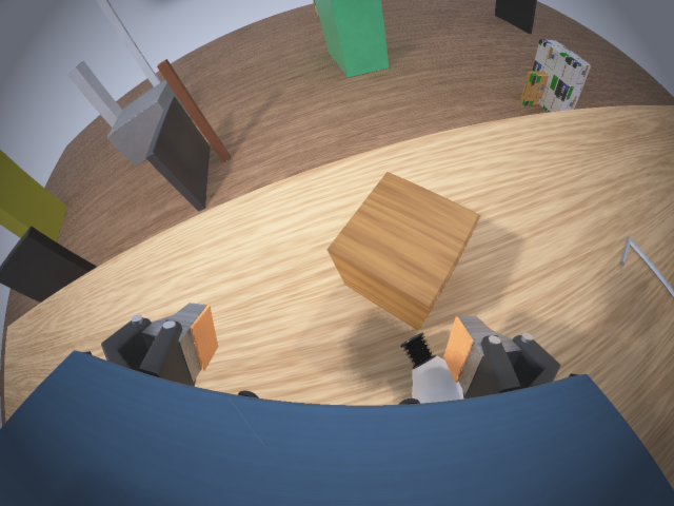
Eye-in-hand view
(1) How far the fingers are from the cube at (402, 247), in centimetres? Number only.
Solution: 4.6
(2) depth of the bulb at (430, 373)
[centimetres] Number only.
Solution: 11.1
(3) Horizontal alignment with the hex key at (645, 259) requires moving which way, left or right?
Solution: right
